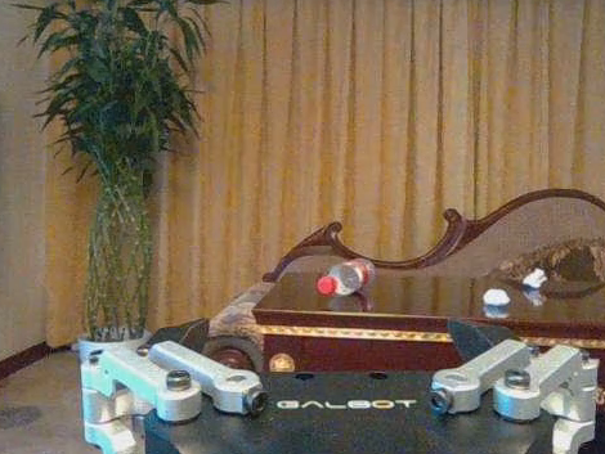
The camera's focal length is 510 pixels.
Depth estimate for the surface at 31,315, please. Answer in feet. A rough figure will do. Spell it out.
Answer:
ten feet
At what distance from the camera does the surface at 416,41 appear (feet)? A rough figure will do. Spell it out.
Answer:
nine feet
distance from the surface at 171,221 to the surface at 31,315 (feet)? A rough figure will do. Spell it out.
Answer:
three feet
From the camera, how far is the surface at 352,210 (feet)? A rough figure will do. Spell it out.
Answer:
ten feet
